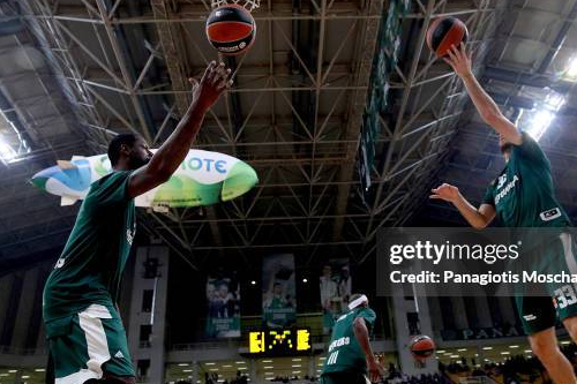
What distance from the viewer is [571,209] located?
25.5m

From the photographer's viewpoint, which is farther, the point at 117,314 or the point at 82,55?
the point at 82,55

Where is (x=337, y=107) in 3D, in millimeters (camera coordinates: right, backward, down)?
(1784, -19486, -3058)

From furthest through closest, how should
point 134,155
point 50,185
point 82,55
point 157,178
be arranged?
point 82,55
point 50,185
point 134,155
point 157,178

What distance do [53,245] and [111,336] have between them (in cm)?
3096

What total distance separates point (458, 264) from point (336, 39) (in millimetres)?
18976

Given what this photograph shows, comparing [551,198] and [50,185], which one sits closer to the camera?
[551,198]

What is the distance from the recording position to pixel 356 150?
19.4m

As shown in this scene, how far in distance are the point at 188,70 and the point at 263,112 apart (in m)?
3.93

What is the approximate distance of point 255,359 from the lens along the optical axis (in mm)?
30834

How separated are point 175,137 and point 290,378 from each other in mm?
29392

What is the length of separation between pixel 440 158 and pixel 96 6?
52.9 feet

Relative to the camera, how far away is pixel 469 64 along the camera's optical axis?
137 inches

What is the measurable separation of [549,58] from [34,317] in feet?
94.5

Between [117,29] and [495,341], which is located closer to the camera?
[117,29]

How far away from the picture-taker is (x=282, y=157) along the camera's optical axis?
21858 millimetres

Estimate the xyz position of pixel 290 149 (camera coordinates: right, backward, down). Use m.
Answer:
(0.08, -21.82, -1.73)

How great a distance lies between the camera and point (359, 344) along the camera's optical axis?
526 cm

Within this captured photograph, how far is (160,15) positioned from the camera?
1338cm

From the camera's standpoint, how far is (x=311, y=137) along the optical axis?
62.5 feet

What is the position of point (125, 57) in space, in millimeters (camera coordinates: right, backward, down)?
(-4664, -15620, -3867)

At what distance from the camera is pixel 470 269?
30589 millimetres

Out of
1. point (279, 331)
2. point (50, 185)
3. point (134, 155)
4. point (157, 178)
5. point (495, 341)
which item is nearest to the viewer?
point (157, 178)
